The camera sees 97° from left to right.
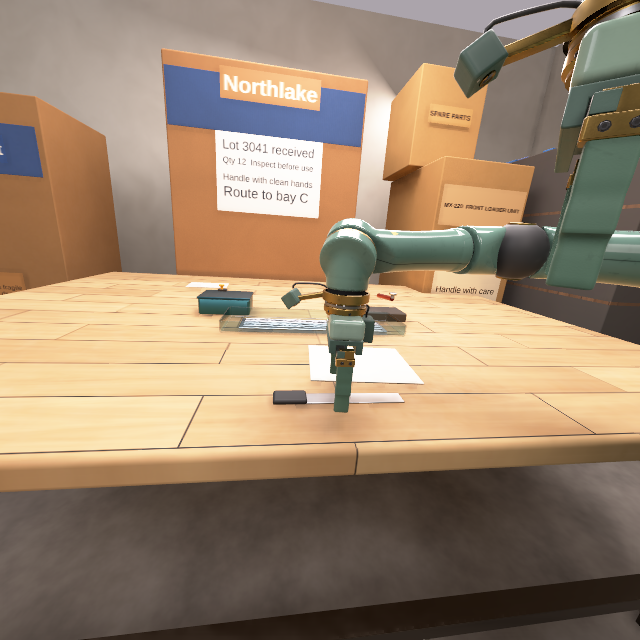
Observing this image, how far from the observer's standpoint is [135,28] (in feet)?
7.22

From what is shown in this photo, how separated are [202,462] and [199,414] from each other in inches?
3.43

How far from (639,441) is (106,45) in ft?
11.90

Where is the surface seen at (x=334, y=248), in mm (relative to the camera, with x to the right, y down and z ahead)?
(19, -95, 376)

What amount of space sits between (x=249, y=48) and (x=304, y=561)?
336.4 cm

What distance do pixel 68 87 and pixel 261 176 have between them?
2.07 m

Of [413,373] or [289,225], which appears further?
[289,225]

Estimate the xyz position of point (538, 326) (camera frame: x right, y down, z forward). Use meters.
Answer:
(0.812, 0.024, 1.054)

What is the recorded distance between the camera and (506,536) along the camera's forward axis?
1042 mm

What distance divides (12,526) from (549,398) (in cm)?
162.3

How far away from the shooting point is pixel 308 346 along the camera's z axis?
27.34 inches

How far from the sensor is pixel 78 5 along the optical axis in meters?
2.12

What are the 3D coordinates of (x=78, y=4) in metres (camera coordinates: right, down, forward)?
(-1.807, -2.360, 2.122)

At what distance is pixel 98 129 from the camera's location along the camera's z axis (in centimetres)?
234.9

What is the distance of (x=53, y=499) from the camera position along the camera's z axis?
3.477 ft

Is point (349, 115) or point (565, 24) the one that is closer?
point (565, 24)

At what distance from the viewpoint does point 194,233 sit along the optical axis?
5.377ft

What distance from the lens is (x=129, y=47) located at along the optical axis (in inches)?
87.74

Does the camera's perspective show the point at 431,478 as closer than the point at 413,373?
No

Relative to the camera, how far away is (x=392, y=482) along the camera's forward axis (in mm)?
1243

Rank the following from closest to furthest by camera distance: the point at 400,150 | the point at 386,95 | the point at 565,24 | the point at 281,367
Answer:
the point at 565,24, the point at 281,367, the point at 400,150, the point at 386,95

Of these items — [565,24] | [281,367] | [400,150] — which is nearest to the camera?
[565,24]

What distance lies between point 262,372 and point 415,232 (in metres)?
0.37
